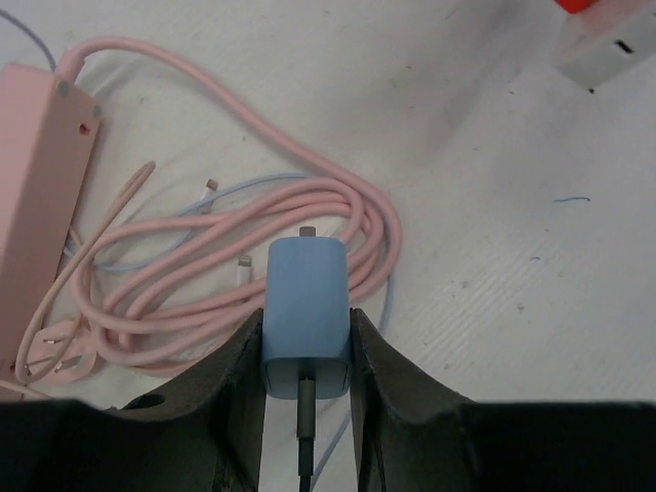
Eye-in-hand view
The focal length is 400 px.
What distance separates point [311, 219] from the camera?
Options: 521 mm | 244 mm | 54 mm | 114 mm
244 mm
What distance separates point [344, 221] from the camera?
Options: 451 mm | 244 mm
244 mm
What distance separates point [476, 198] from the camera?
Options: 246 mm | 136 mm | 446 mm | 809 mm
246 mm
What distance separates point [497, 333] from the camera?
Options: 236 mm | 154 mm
236 mm
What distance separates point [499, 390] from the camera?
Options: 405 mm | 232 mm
232 mm
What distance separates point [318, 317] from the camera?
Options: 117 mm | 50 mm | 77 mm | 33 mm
117 mm
